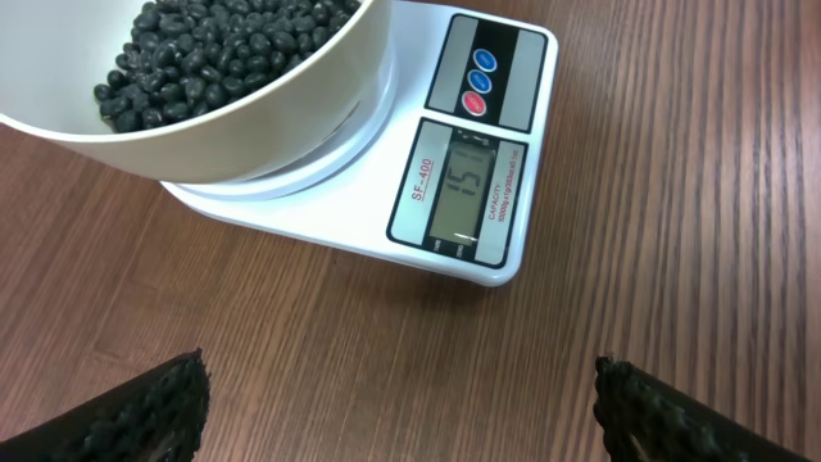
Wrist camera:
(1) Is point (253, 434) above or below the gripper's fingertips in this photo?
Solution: Below
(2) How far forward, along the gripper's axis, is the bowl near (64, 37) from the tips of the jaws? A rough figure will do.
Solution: 14 cm
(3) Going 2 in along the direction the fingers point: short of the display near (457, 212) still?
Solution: Yes
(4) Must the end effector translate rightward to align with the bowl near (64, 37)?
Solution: No
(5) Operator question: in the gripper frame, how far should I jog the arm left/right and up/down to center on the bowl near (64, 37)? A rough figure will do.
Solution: 16 cm left / 7 cm up
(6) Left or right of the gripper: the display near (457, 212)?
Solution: Right
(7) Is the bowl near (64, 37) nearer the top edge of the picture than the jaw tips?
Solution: Yes
